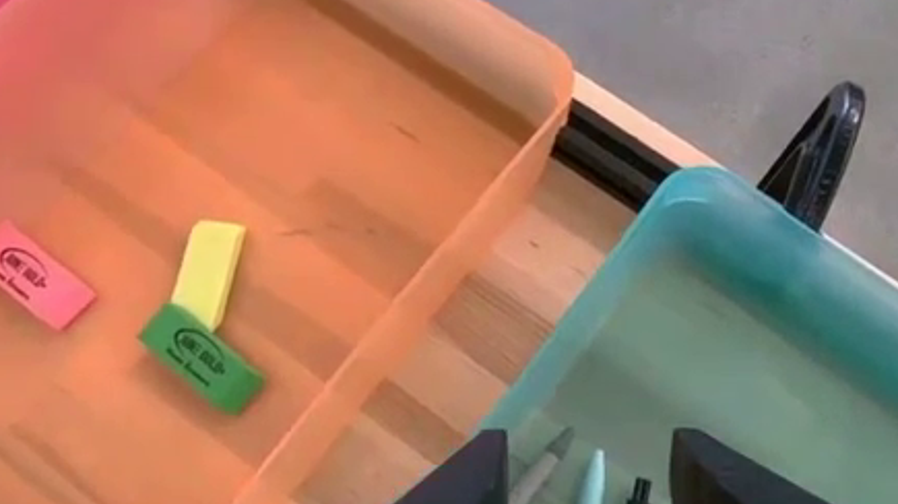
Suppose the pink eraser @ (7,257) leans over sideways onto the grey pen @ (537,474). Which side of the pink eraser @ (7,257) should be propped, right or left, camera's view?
right
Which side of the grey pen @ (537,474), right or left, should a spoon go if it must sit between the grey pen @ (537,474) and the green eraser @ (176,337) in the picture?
left
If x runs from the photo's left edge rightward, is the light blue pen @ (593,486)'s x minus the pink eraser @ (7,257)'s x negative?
no
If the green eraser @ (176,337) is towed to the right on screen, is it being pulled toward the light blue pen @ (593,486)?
yes
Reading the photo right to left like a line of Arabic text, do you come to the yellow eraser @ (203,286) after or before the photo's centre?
after
